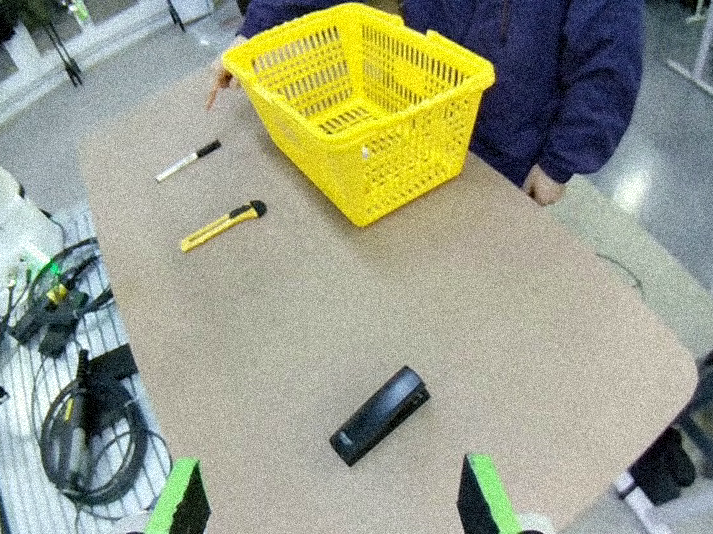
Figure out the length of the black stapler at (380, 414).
4.5 in
